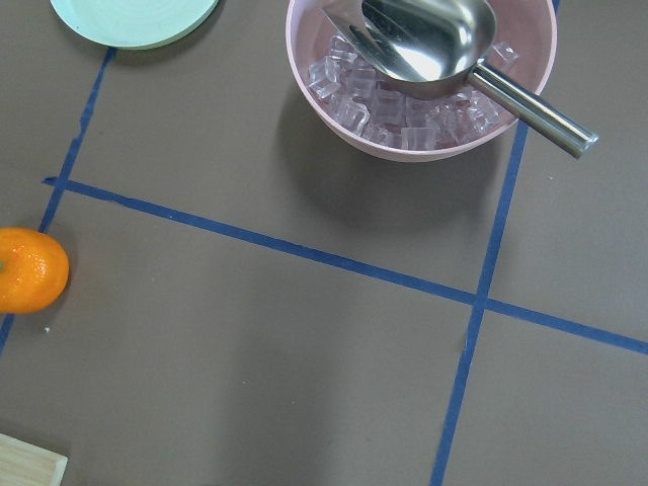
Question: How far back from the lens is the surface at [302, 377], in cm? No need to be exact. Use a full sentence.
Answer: The range from the camera to the surface at [302, 377] is 40 cm.

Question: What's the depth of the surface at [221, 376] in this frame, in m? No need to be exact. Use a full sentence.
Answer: Relative to the camera, the surface at [221, 376] sits at a depth of 0.41 m.

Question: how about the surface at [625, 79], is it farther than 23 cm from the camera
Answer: yes

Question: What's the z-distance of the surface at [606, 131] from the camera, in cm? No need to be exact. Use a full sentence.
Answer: The surface at [606, 131] appears at a camera distance of 42 cm.

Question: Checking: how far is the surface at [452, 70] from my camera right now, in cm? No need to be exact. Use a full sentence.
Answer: The surface at [452, 70] sits 34 cm from the camera.

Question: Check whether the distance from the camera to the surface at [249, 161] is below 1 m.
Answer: yes

